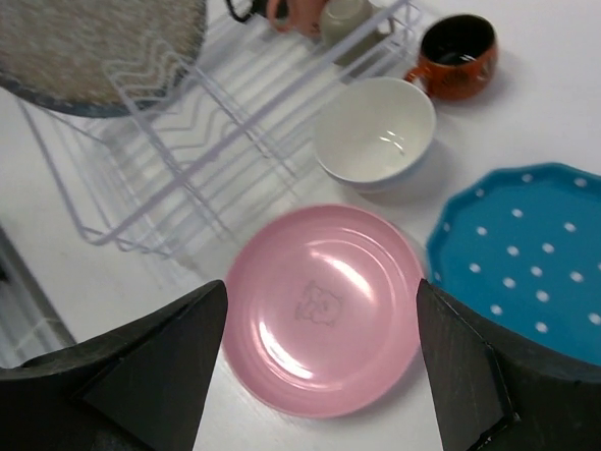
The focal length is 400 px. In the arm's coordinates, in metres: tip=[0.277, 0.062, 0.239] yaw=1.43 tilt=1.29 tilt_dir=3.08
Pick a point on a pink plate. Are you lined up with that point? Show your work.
Pink plate: pixel (320, 338)
Spot straight below the gripper: (390, 360)
Error right in the image ≈ -0.066 m
Error up in the image ≈ 0.023 m
Image right, in the arm's axes = (cos(yaw), sin(yaw)) = (cos(1.43), sin(1.43)) = (0.140, 0.990)
Image up, in the arm's axes = (-sin(yaw), cos(yaw)) = (-0.990, 0.140)
Move = error right × image right + error up × image up = -0.066 × (0.140, 0.990) + 0.023 × (-0.990, 0.140) = (-0.032, -0.062) m
New position = tip + move = (0.277, 0.062) + (-0.032, -0.062) = (0.245, 0.000) m
Length of the move = √((-0.032)² + (-0.062)²) = 0.070 m
Lined up (within 0.02 m)? 0.070 ≥ 0.02, so no
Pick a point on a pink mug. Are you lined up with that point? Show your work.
Pink mug: pixel (304, 20)
Spot straight below the gripper: (390, 360)
Error right in the image ≈ -0.079 m
Error up in the image ≈ 0.390 m
Image right, in the arm's axes = (cos(yaw), sin(yaw)) = (cos(1.43), sin(1.43)) = (0.140, 0.990)
Image up, in the arm's axes = (-sin(yaw), cos(yaw)) = (-0.990, 0.140)
Move = error right × image right + error up × image up = -0.079 × (0.140, 0.990) + 0.390 × (-0.990, 0.140) = (-0.397, -0.024) m
New position = tip + move = (0.277, 0.062) + (-0.397, -0.024) = (-0.120, 0.038) m
Length of the move = √((-0.397)² + (-0.024)²) = 0.398 m
Lined up (within 0.02 m)? 0.398 ≥ 0.02, so no
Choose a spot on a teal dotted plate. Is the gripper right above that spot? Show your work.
Teal dotted plate: pixel (542, 246)
Spot straight below the gripper: (390, 360)
Error right in the image ≈ 0.138 m
Error up in the image ≈ 0.095 m
Image right, in the arm's axes = (cos(yaw), sin(yaw)) = (cos(1.43), sin(1.43)) = (0.140, 0.990)
Image up, in the arm's axes = (-sin(yaw), cos(yaw)) = (-0.990, 0.140)
Move = error right × image right + error up × image up = 0.138 × (0.140, 0.990) + 0.095 × (-0.990, 0.140) = (-0.075, 0.150) m
New position = tip + move = (0.277, 0.062) + (-0.075, 0.150) = (0.202, 0.212) m
Length of the move = √((-0.075)² + 0.150²) = 0.168 m
Lined up (within 0.02 m)? 0.168 ≥ 0.02, so no
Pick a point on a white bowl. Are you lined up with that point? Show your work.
White bowl: pixel (374, 132)
Spot straight below the gripper: (390, 360)
Error right in the image ≈ -0.004 m
Error up in the image ≈ 0.231 m
Image right, in the arm's axes = (cos(yaw), sin(yaw)) = (cos(1.43), sin(1.43)) = (0.140, 0.990)
Image up, in the arm's axes = (-sin(yaw), cos(yaw)) = (-0.990, 0.140)
Move = error right × image right + error up × image up = -0.004 × (0.140, 0.990) + 0.231 × (-0.990, 0.140) = (-0.229, 0.028) m
New position = tip + move = (0.277, 0.062) + (-0.229, 0.028) = (0.048, 0.090) m
Length of the move = √((-0.229)² + 0.028²) = 0.231 m
Lined up (within 0.02 m)? 0.231 ≥ 0.02, so no
